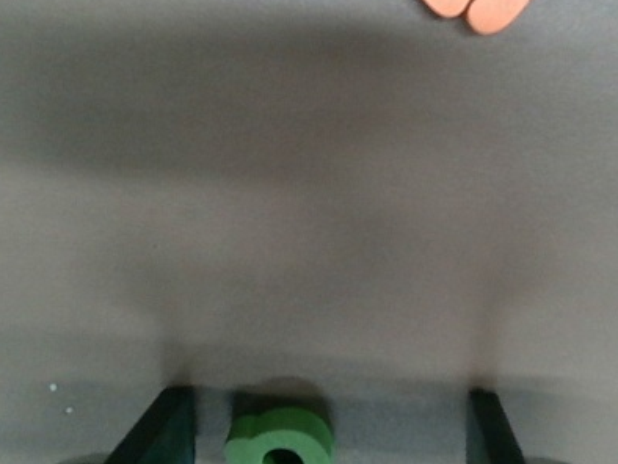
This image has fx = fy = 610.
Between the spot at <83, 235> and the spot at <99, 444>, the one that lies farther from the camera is the spot at <99, 444>.
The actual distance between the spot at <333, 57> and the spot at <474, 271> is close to 5.7 centimeters.
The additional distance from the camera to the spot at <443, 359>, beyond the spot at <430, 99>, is 2.3 centimeters.
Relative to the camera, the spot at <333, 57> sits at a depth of 12.1 centimeters.
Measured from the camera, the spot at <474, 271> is 13.6 centimeters away.
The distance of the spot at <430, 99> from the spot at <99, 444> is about 11.9 centimeters.
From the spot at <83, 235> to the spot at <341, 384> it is 6.9 centimeters.
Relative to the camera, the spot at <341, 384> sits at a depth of 15.1 centimeters.
